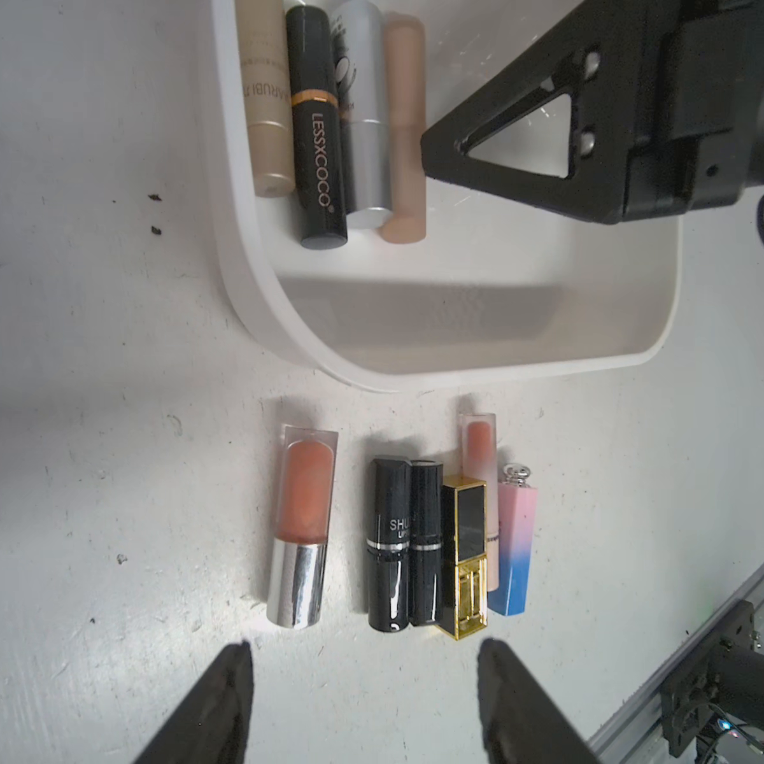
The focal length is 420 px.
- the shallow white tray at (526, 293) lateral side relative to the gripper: right
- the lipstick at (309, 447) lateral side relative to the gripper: left
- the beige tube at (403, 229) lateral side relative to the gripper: right
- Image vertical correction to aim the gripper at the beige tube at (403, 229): up
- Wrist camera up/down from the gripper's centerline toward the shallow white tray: up
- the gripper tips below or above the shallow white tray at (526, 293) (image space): below
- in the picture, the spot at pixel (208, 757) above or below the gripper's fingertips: below
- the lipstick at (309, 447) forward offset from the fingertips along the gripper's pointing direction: 9.3 centimeters
